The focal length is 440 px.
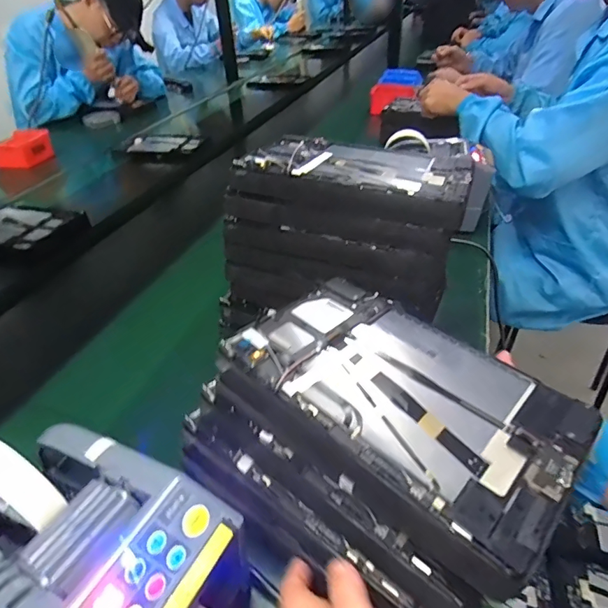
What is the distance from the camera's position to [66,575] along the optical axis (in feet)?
0.790

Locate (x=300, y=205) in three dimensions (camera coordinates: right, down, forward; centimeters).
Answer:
(-0.3, -10.1, 45.7)

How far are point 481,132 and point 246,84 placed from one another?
4.809 feet

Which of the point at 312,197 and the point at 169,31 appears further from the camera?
the point at 169,31

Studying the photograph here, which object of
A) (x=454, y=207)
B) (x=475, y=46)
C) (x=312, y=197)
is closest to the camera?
(x=454, y=207)

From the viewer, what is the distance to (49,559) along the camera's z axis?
0.251m

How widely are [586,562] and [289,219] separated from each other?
899mm

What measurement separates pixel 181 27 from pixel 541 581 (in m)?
2.713

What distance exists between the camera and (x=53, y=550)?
25.6 cm

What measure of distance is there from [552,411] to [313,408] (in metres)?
0.162

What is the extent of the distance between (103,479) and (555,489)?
0.277 meters

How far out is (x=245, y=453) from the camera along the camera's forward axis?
1.152 feet

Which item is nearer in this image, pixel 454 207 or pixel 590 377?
pixel 454 207

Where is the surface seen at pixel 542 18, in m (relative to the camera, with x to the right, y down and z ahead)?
(0.705, -0.843, 1.314)

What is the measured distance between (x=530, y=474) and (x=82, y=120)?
1.707 meters

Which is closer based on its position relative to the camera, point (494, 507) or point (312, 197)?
point (494, 507)

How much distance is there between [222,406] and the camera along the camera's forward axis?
359mm

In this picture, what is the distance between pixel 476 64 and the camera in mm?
1694

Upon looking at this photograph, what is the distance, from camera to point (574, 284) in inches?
38.27

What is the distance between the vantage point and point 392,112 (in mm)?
1082

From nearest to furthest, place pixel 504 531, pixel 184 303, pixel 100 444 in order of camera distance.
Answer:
1. pixel 504 531
2. pixel 100 444
3. pixel 184 303

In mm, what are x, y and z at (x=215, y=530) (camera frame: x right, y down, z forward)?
(-52, 134, 263)

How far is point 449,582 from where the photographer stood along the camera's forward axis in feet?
0.834
